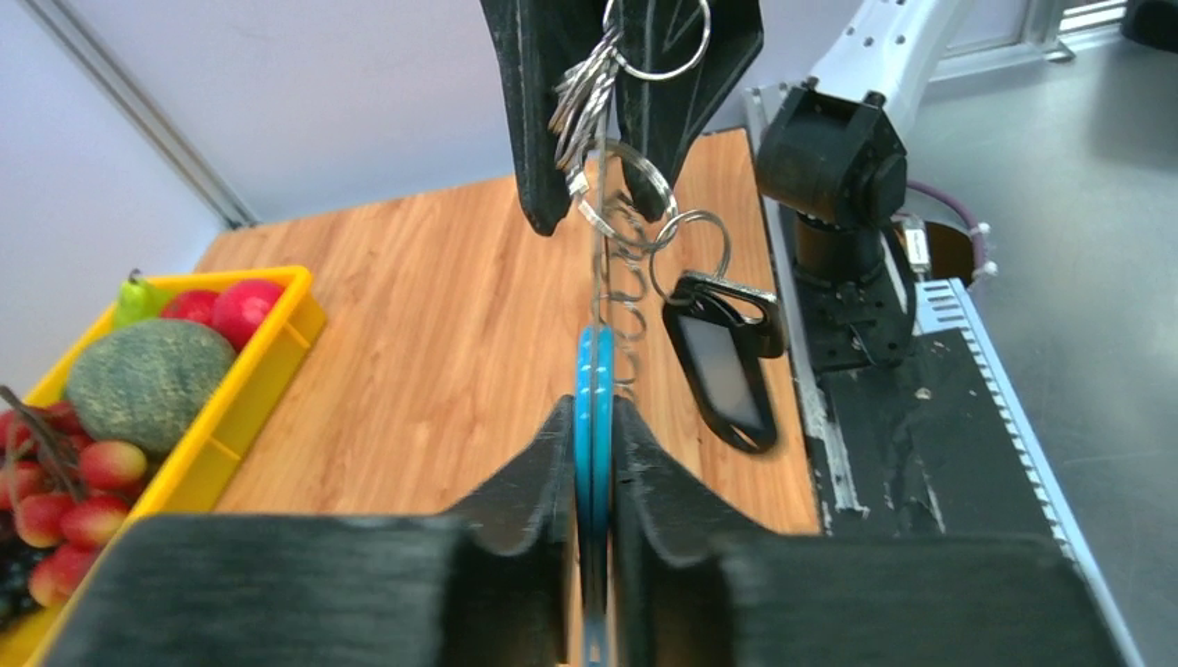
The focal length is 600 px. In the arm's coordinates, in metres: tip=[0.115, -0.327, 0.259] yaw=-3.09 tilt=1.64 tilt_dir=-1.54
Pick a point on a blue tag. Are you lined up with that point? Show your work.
Blue tag: pixel (595, 368)
Spot straight below the gripper: below the picture
Error right in the picture ~ 0.008 m
Error up in the picture ~ -0.011 m (measured parallel to the ground, though from here the point appears above the landing spot)
Picture right, in the arm's axes = (cos(yaw), sin(yaw)) = (cos(-3.09), sin(-3.09)) = (-0.999, -0.052)
Picture up, in the arm's axes = (-sin(yaw), cos(yaw)) = (0.052, -0.999)
Move = error right * picture right + error up * picture up = 0.008 * (-0.999, -0.052) + (-0.011) * (0.052, -0.999) = (-0.009, 0.011) m
Goal = tip + move = (0.115, -0.327) + (-0.009, 0.011) = (0.106, -0.316) m
Length of the move = sqrt((-0.009)**2 + 0.011**2) = 0.014 m
Lined up (within 0.02 m)? 0.014 < 0.02, so yes
